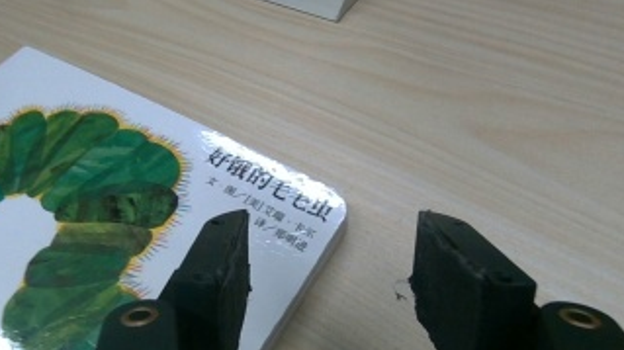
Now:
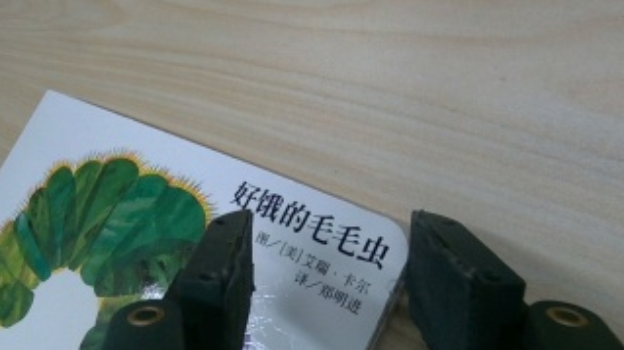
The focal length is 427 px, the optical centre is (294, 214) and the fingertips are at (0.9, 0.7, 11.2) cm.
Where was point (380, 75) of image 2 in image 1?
[349, 96]
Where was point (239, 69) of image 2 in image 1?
[231, 68]
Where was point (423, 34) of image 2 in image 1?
[385, 77]
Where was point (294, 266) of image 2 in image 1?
[255, 213]
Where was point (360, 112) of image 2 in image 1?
[328, 117]
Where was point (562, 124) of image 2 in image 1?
[471, 151]
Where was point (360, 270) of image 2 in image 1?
[309, 221]
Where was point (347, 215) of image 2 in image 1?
[304, 182]
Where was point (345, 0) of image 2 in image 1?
[329, 42]
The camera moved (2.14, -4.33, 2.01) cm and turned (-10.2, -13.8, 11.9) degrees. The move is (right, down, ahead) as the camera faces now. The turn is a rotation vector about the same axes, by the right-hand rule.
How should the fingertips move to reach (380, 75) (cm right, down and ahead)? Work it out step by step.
Match in image 1: (349, 96)
Lens distortion: small
Corrected for the turn = (349, 96) rotated by (10.2, 13.8, -11.9) degrees = (428, -23)
Shift in y = -23 - 75 = -98 px
Pixels from centre = -23 - 214 = -237 px
Depth = (focal length * move down - pixels from centre * move ahead) / shift = (427 * (-4.33) - (-237) * 2.01) / (-98) = (-1848.91 - (-476.37)) / (-98) = -1372.54 / (-98) = 14.0 cm
Right of the camera = (x - centre x) * depth / focal length = (380 - 294) * 14.0 / 427 = 2.8 cm
Down from the camera = (y - centre y) * depth / focal length = (75 - 214) * 14.0 / 427 = -4.6 cm
From the fingertips = (right, down, depth) - fingertips = (2.8, -4.6, 14.0) - (0.9, 0.7, 11.2) = (1.9, -5.3, 2.8) cm
If I closed now, would that point be between the fingertips? no
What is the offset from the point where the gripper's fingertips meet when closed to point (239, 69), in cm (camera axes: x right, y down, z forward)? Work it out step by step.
Match in image 1: (231, 68)
Lens distortion: small
Corrected for the turn = (231, 68) rotated by (10.2, 13.8, -11.9) degrees = (294, -13)
Shift in y = -13 - 69 = -82 px
Pixels from centre = -13 - 214 = -227 px
Depth = (focal length * move down - pixels from centre * move ahead) / shift = (427 * (-4.33) - (-227) * 2.01) / (-82) = (-1848.91 - (-456.27)) / (-82) = -1392.64 / (-82) = 17.0 cm
Right of the camera = (x - centre x) * depth / focal length = (239 - 294) * 17.0 / 427 = -2.2 cm
Down from the camera = (y - centre y) * depth / focal length = (69 - 214) * 17.0 / 427 = -5.8 cm
From the fingertips = (right, down, depth) - fingertips = (-2.2, -5.8, 17.0) - (0.9, 0.7, 11.2) = (-3.1, -6.5, 5.8) cm
If I closed now, would that point be between the fingertips? no
